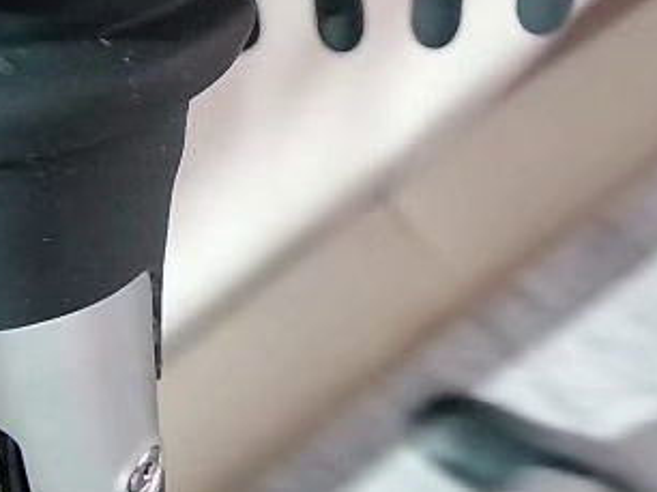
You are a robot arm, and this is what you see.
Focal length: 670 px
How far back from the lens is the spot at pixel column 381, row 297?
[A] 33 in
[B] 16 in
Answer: B
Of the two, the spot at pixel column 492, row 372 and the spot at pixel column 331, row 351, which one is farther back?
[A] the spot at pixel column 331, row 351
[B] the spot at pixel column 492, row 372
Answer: B
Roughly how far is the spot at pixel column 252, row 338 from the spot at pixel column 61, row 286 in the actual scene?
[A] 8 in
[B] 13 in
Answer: B
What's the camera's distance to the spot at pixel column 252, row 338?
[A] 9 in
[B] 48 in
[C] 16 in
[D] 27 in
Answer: C
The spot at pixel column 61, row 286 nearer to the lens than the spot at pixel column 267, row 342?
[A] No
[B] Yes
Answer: B
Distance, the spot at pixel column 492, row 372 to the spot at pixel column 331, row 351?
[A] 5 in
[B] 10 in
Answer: B
